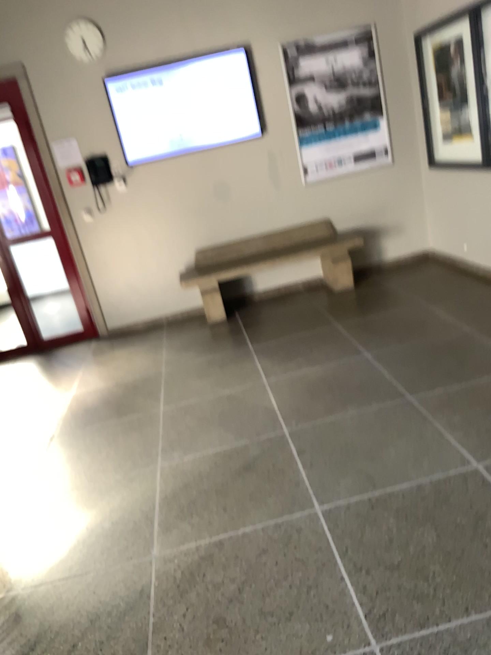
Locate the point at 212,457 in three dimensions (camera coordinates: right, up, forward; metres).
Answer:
(-0.17, -0.67, 2.78)

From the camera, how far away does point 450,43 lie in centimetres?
421

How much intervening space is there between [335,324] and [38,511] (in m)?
2.44

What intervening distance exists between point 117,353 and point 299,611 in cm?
330

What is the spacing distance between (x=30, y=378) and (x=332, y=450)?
3.01 m

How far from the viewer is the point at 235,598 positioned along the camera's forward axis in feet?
6.24

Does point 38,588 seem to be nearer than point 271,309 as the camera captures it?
Yes

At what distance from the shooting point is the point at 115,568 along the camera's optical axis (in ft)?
7.17

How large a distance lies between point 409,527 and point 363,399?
103 cm

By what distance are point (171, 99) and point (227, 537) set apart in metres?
3.85

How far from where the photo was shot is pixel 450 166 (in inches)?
180

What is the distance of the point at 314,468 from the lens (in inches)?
98.4

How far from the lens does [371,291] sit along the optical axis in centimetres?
478

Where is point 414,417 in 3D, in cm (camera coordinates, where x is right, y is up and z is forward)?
(83, -45, 272)

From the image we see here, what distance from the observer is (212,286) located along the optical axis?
4.93 m

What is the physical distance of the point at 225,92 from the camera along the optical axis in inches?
191

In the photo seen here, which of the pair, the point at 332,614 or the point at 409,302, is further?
the point at 409,302

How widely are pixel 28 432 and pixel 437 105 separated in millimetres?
4025

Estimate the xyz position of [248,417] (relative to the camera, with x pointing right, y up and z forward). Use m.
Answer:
(0.01, -0.51, 3.09)

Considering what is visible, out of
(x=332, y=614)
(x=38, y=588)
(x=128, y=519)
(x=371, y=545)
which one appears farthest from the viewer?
(x=128, y=519)

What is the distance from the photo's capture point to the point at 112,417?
3508mm

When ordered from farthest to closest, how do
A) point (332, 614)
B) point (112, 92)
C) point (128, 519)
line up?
1. point (112, 92)
2. point (128, 519)
3. point (332, 614)
